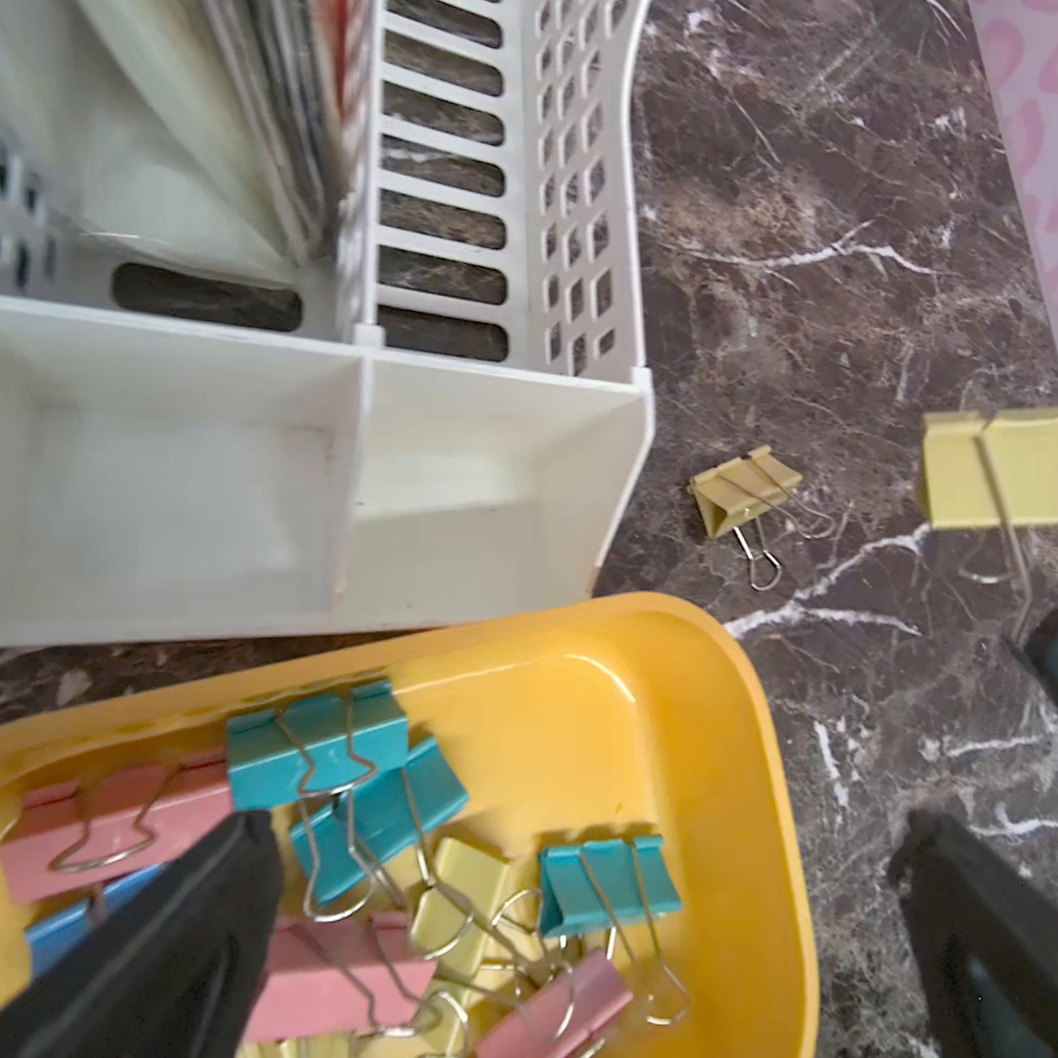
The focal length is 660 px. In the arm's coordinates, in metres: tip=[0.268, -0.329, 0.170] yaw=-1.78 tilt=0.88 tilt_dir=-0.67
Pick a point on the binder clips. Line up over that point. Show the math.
Binder clips: at (380, 806)
Spot straight below the gripper: (387, 761)
Gap right in the image ≈ 0.000 m
Gap up in the image ≈ -0.012 m
Image right, in the arm's axes = (cos(yaw), sin(yaw)) = (cos(-1.78), sin(-1.78)) = (-0.208, -0.978)
Image up, in the arm's axes = (-sin(yaw), cos(yaw)) = (0.978, -0.208)
Move = gap right · image right + gap up · image up = 0.000 · (-0.208, -0.978) + (-0.012) · (0.978, -0.208) = (-0.012, 0.002) m
New position = tip + move = (0.268, -0.329) + (-0.012, 0.002) = (0.256, -0.327) m
Length of the move = √((-0.012)² + 0.002²) = 0.012 m
Lined up already (within 0.02 m)? 0.012 < 0.02, so yes
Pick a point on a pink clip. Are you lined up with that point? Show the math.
Pink clip: at (115, 824)
Spot straight below the gripper: (387, 761)
Gap right in the image ≈ -0.069 m
Gap up in the image ≈ -0.011 m
Image right, in the arm's axes = (cos(yaw), sin(yaw)) = (cos(-1.78), sin(-1.78)) = (-0.208, -0.978)
Image up, in the arm's axes = (-sin(yaw), cos(yaw)) = (0.978, -0.208)
Move = gap right · image right + gap up · image up = -0.069 · (-0.208, -0.978) + (-0.011) · (0.978, -0.208) = (0.004, 0.070) m
New position = tip + move = (0.268, -0.329) + (0.004, 0.070) = (0.272, -0.259) m
Length of the move = √(0.004² + 0.070²) = 0.070 m
Lined up (within 0.02 m)? 0.070 ≥ 0.02, so no
